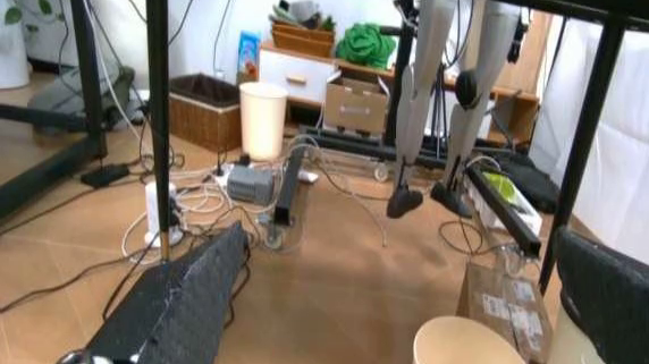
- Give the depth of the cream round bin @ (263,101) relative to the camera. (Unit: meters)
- 1.819 meters.
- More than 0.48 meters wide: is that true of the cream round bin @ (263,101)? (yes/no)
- No.
